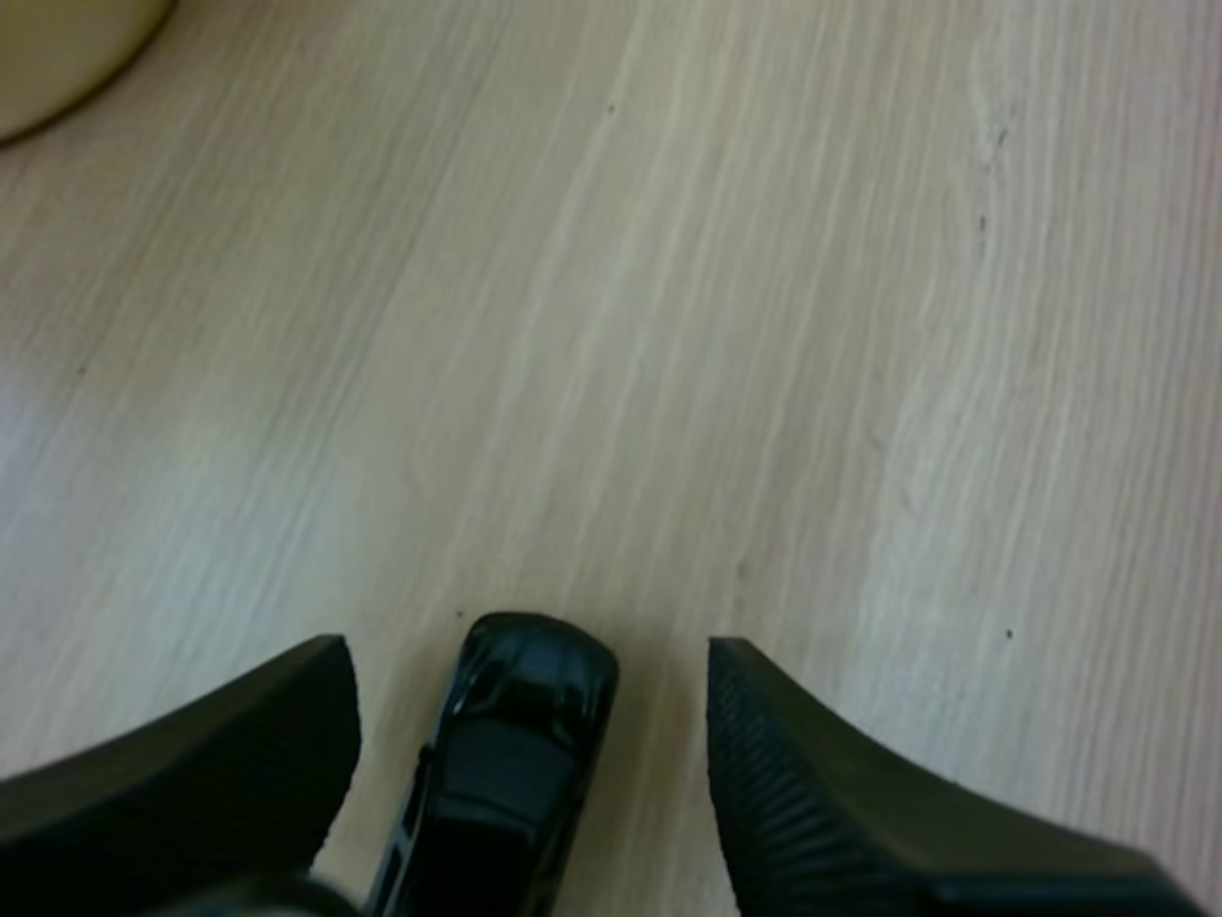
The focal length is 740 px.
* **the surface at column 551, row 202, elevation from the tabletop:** 0.0 cm
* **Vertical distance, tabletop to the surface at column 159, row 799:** 6.1 cm
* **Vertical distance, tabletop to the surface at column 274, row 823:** 3.7 cm
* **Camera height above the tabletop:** 14.1 cm
